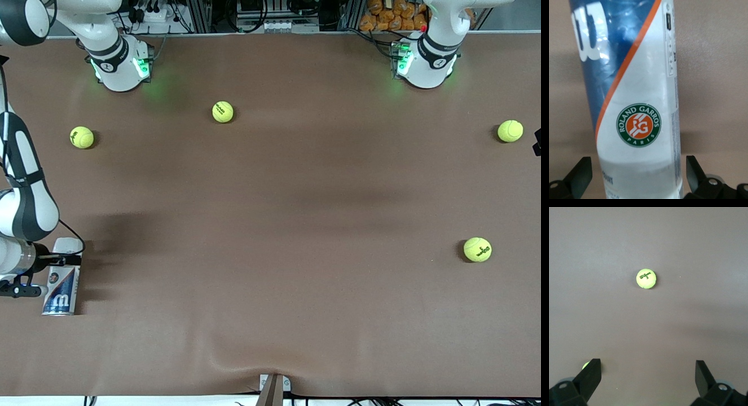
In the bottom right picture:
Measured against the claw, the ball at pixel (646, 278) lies left.
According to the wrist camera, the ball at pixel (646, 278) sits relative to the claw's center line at 12.7 cm up.
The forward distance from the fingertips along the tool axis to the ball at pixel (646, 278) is 38.7 cm.
